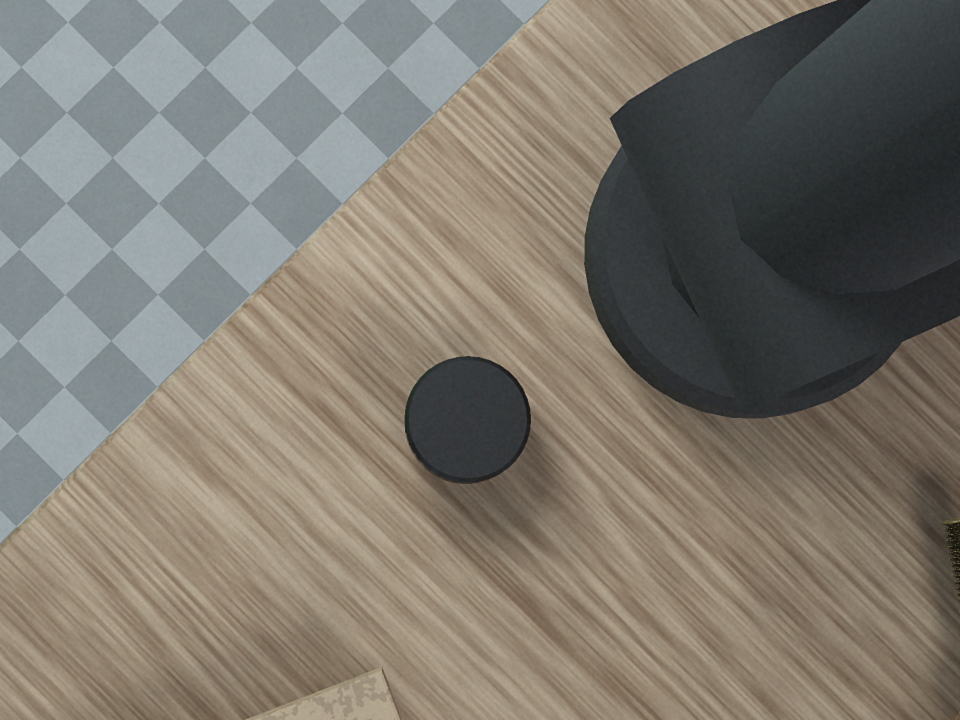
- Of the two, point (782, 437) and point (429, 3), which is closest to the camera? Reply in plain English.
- Point (782, 437), by the look of it.
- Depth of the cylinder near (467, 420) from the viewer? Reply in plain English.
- Around 70.9cm.
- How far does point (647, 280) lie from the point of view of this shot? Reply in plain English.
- Roughly 70.4cm.
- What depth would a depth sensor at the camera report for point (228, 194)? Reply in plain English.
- Roughly 135.6cm from the viewpoint.
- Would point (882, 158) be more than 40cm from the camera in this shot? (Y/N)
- Y
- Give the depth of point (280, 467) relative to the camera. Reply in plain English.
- It's roughly 73.1cm from the lens.
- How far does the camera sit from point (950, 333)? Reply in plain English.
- Around 74.2cm.
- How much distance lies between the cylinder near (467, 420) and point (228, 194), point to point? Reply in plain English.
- ~67.5cm
